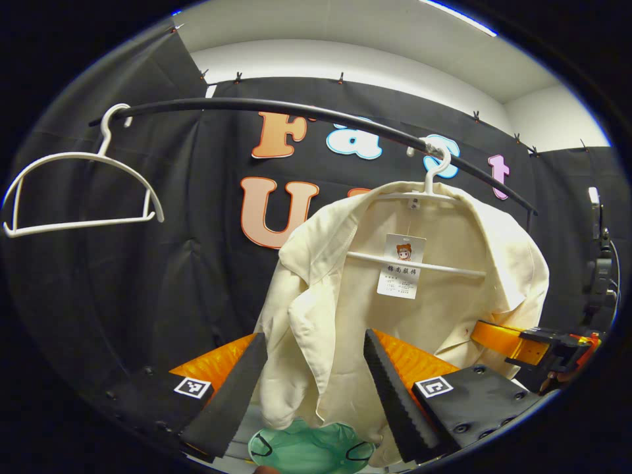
the point at (x=248, y=295) distance from viewpoint: 87.9 cm
the cream jacket located at (x=401, y=296) depth estimate: 23.8 cm
measured depth of the point at (x=362, y=286): 26.5 cm
lens-to-point at (x=294, y=394) distance: 25.5 cm
the point at (x=426, y=170) depth: 74.9 cm
